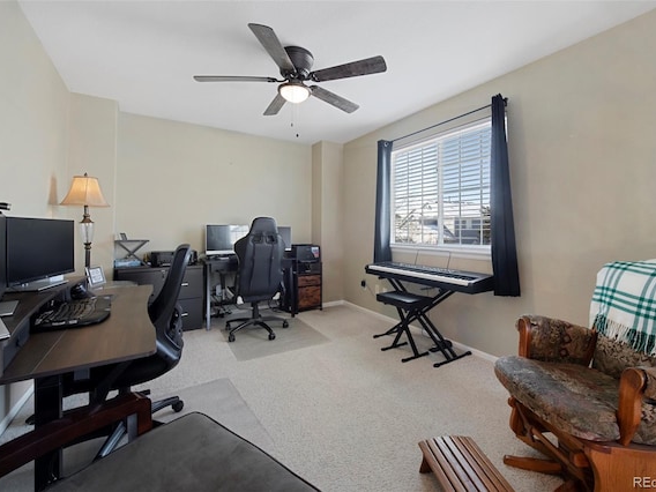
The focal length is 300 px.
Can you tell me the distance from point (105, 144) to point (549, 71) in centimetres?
421

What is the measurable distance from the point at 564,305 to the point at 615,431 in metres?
1.34

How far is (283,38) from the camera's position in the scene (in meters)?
2.14

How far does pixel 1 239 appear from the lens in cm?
137

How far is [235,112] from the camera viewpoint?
3.51m

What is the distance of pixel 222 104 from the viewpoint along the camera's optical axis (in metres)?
3.29

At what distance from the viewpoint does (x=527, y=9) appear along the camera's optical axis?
1.79 meters

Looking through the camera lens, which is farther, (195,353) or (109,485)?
(195,353)

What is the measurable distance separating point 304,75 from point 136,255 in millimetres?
2871

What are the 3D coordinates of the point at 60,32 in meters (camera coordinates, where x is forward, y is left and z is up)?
(2.16, 1.87, 1.50)

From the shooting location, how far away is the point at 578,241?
82.8 inches

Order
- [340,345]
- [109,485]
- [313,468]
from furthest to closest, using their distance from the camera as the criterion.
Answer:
[340,345]
[313,468]
[109,485]

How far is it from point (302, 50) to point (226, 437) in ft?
7.96

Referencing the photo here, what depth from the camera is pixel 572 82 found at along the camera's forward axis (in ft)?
6.96

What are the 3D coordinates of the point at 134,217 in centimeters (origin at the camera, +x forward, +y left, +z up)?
(366, 231, 34)

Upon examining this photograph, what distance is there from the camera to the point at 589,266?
2047mm

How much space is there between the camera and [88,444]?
170cm

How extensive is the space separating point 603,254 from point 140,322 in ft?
9.29

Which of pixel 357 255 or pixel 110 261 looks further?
pixel 357 255

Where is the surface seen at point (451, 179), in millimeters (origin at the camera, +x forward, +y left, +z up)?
(3063, -1294, 695)

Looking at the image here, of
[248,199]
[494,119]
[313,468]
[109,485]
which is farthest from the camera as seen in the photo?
[248,199]

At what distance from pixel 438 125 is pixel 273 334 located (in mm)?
2848
